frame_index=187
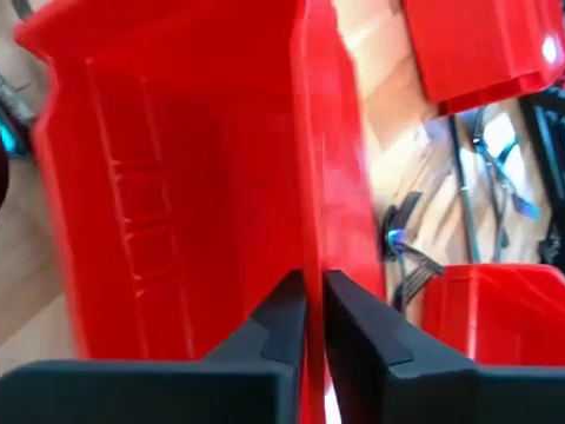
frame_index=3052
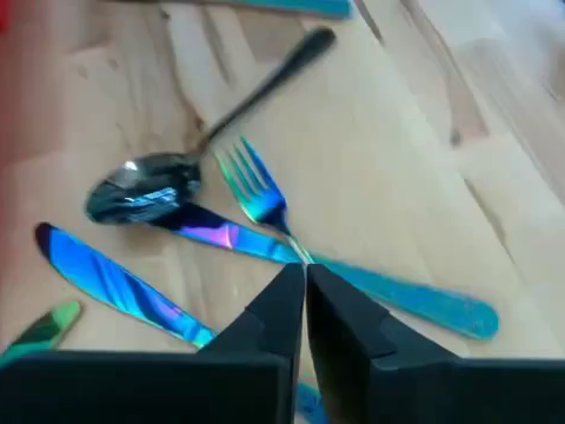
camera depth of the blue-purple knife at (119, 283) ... 19.9 centimeters
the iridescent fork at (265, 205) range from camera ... 21.8 centimeters
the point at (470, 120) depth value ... 24.3 centimeters
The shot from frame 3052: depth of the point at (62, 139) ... 24.1 centimeters
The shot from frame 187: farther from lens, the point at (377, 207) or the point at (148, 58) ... the point at (377, 207)
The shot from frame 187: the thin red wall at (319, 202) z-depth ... 8.8 centimeters
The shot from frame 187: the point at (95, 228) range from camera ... 14.0 centimeters
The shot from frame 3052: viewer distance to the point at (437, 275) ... 20.1 centimeters
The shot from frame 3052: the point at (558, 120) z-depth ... 24.1 centimeters
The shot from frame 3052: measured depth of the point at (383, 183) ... 22.4 centimeters
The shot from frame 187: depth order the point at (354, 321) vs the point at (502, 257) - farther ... the point at (502, 257)
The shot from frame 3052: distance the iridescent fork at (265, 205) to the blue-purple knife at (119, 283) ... 9.0 centimeters
